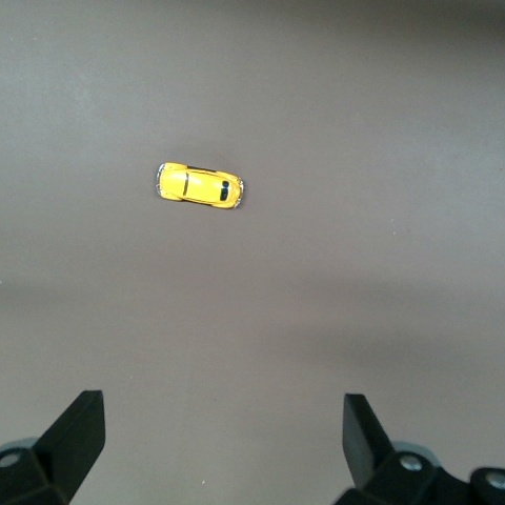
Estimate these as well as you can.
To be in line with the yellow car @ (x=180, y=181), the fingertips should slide 8 cm to the left.
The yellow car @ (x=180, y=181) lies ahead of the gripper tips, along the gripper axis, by 37 cm.
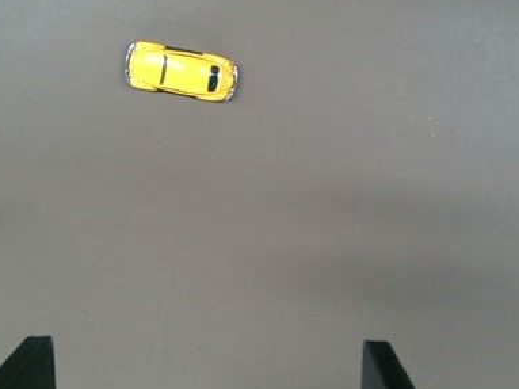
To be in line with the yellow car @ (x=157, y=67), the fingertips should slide 7 cm to the left.
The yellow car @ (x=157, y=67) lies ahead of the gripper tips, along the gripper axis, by 36 cm.
